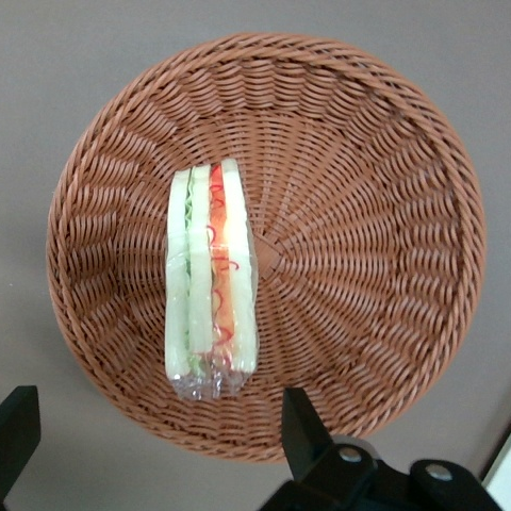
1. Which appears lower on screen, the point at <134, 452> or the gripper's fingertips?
the point at <134, 452>
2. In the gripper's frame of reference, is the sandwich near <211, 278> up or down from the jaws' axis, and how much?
up by 3.0 cm
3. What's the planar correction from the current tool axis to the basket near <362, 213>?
right by 13.9 cm, then up by 6.3 cm
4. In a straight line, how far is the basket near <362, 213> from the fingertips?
approximately 22.0 cm
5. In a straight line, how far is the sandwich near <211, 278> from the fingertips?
approximately 8.5 cm
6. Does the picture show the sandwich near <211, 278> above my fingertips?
yes
